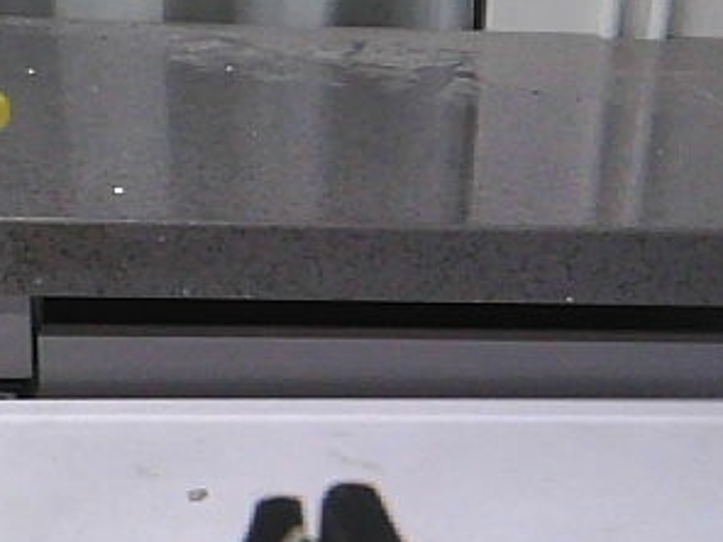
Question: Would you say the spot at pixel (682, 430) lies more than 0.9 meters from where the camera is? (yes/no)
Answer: No.

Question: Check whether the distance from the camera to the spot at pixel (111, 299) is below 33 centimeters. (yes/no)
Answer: No.

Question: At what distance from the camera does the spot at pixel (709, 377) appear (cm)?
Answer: Looks like 63.3 centimeters.

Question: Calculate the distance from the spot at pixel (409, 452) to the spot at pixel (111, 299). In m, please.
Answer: Estimated: 0.174 meters.

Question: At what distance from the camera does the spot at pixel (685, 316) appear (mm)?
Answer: 635 millimeters or so.

